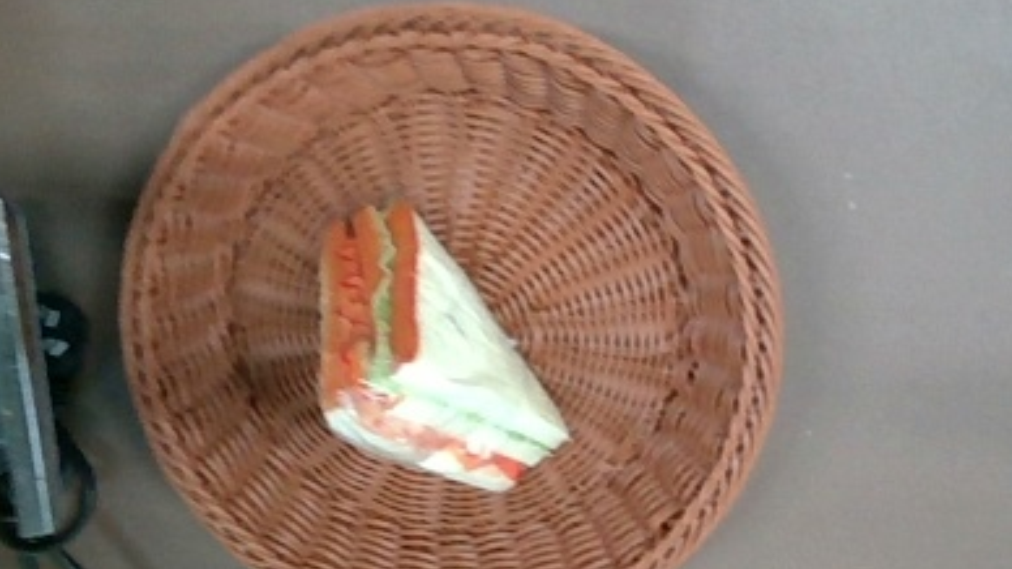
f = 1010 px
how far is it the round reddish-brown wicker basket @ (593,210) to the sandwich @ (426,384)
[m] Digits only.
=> 0.135
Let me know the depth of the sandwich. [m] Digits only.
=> 0.379
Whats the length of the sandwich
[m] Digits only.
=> 0.135
